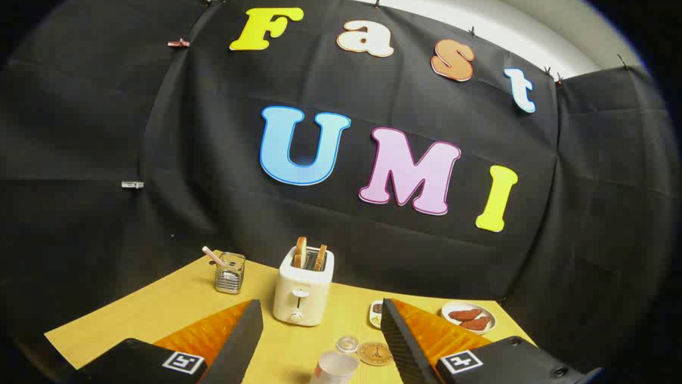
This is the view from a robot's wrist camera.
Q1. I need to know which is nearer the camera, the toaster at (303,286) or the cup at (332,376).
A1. The cup is closest.

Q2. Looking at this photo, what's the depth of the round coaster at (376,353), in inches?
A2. It's roughly 16.8 inches from the lens.

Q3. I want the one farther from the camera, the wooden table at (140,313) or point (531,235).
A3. I think point (531,235).

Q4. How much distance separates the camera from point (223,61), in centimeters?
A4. 80.8 centimeters.

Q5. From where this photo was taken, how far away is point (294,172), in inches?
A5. Its depth is about 33.4 inches.

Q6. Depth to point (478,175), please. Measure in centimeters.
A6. About 87.6 centimeters from the camera.

